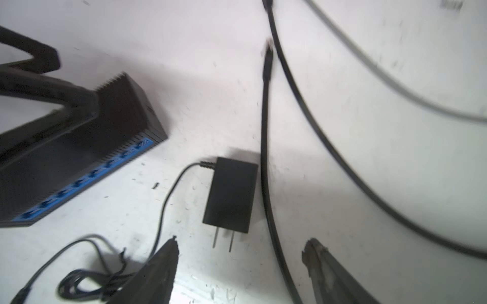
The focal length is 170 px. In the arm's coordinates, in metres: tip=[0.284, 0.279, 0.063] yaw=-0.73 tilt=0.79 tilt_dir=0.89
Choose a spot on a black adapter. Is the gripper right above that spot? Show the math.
Black adapter: at (230, 196)
Going straight down, the gripper lands at: (243, 234)
Offset right in the picture ≈ -0.008 m
Offset up in the picture ≈ 0.027 m
Picture right, in the arm's axes = (cos(yaw), sin(yaw)) = (cos(-0.73), sin(-0.73)) = (0.745, -0.667)
Picture up, in the arm's axes = (-sin(yaw), cos(yaw)) = (0.667, 0.745)
Move = offset right × picture right + offset up × picture up = -0.008 × (0.745, -0.667) + 0.027 × (0.667, 0.745) = (0.012, 0.025) m
Goal = tip + move = (0.284, 0.279) + (0.012, 0.025) = (0.296, 0.304) m
Distance to move = √(0.012² + 0.025²) = 0.028 m
Lined up (within 0.02 m)? 0.028 ≥ 0.02, so no
